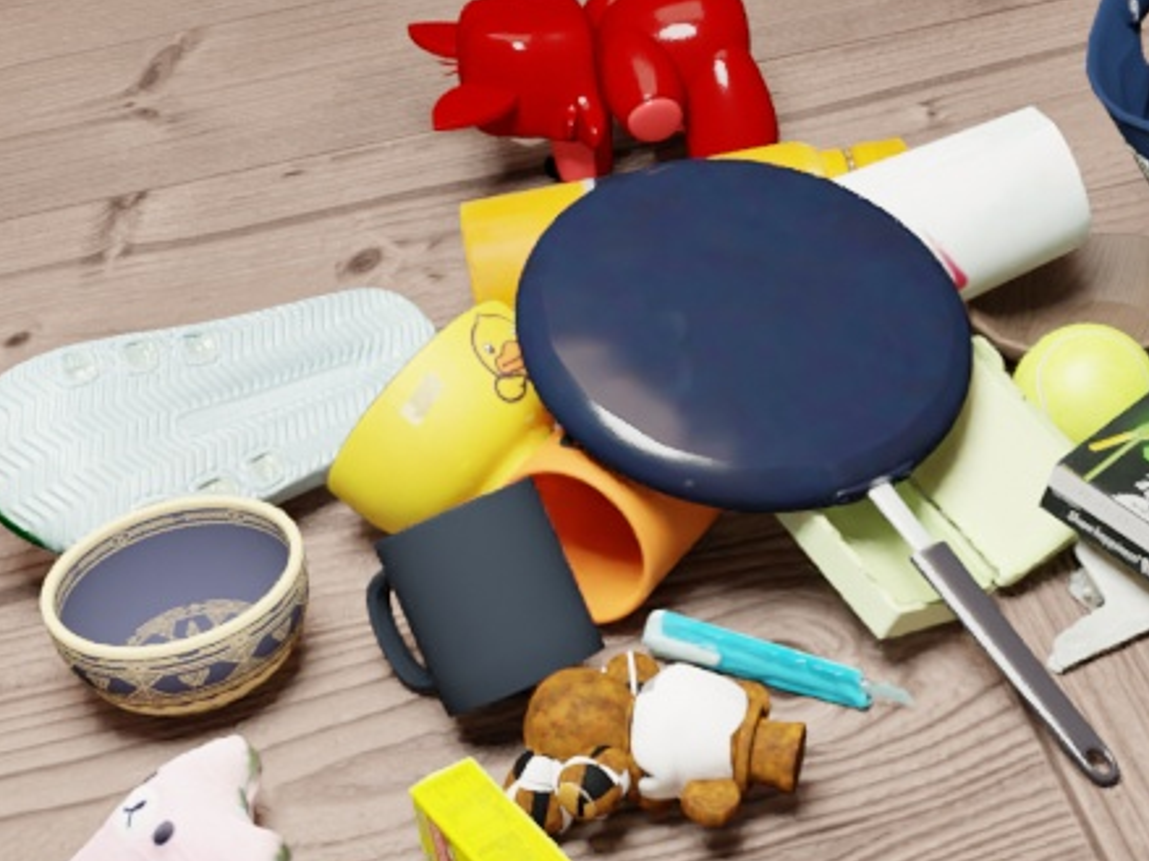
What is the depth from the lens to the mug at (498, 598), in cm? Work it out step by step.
Edge pixels: (378, 647), (569, 563)
Real size across the view ≈ 8.6 cm
Apparent size = √((569 - 378)² + (647 - 563)²) = 209 px
Focal length ≈ 2400 px
Depth = focal length · real size / apparent size = 2400 · 8.6 / 209 = 98.8 cm
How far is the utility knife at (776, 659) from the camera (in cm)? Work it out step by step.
Edge pixels: (642, 628), (903, 706)
Real size across the view ≈ 11.2 cm
Apparent size = √((903 - 642)² + (706 - 628)²) = 272 px
Depth = focal length · real size / apparent size = 2400 · 11.2 / 272 = 98.8 cm
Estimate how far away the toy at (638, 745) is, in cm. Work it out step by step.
Edge pixels: (516, 760), (805, 739)
Real size across the view ≈ 11.2 cm
Apparent size = √((805 - 516)² + (760 - 739)²) = 290 px
Depth = focal length · real size / apparent size = 2400 · 11.2 / 290 = 92.7 cm
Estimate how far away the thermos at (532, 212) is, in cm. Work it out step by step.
Edge pixels: (463, 249), (904, 150)
Real size across the view ≈ 23.6 cm
Apparent size = √((904 - 463)² + (249 - 150)²) = 452 px
Depth = focal length · real size / apparent size = 2400 · 23.6 / 452 = 125.3 cm
